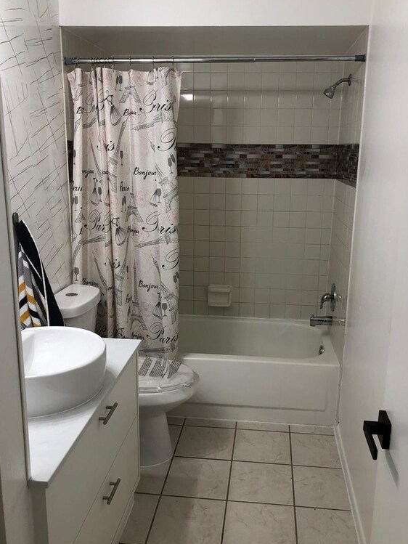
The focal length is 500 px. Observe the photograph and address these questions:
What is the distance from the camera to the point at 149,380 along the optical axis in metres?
2.53

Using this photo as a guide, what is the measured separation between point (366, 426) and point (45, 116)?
201cm

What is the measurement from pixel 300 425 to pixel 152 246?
1.38 metres

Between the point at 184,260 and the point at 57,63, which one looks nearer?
the point at 57,63

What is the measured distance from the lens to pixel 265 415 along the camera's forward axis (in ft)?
9.79

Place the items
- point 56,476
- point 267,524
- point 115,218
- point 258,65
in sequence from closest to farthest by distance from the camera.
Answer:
point 56,476 → point 267,524 → point 115,218 → point 258,65

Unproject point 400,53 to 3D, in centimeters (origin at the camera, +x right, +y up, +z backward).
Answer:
(69, 77, -175)

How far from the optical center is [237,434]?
2.88m

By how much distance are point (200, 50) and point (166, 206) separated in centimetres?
111

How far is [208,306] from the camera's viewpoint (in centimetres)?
369

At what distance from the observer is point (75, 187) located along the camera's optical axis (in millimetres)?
2661

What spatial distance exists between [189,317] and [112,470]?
1877 millimetres

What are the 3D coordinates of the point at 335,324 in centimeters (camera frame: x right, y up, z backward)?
(80, -32, -302)

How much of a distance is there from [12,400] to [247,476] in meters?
1.72

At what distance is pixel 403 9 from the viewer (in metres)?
1.74

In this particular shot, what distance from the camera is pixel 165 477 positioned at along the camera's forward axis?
2506mm

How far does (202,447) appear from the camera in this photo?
2764mm

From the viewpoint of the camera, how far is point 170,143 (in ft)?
8.39

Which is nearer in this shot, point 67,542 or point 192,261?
point 67,542

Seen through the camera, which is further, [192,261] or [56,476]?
[192,261]

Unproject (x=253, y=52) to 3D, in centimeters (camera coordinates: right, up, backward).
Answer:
(31, 136, -308)

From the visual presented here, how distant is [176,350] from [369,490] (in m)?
1.29

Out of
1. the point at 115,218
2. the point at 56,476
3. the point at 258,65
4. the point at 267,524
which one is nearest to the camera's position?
the point at 56,476
